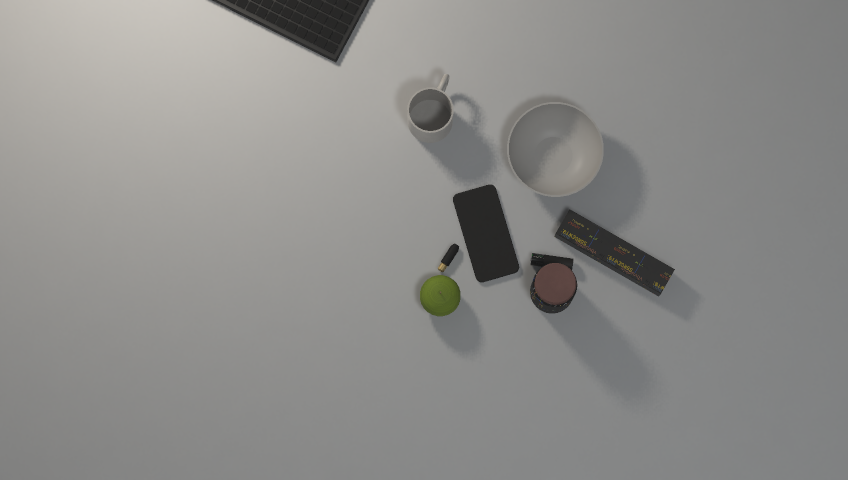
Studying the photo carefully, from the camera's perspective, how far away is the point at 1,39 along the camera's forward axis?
384.9 cm

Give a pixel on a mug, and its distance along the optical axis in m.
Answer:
(430, 113), 3.827 m

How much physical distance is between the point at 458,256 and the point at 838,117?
68.8cm

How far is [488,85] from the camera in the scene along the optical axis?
3.840m

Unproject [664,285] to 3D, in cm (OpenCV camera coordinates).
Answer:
(39.9, 7.5, 375.1)

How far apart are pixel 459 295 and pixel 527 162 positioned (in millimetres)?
261

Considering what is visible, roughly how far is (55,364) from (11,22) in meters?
0.592

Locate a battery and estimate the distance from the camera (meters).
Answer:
[548, 259], 3.772 meters

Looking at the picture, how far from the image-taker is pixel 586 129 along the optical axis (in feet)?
12.460

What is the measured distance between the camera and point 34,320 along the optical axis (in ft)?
12.379

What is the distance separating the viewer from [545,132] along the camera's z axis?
3.821 m

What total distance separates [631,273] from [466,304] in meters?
0.280

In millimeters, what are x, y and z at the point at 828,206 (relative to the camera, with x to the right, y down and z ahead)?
(681, -56, 3809)

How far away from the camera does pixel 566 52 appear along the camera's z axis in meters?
3.849

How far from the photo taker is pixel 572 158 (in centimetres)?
381.6

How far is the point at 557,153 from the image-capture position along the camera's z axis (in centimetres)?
381.7
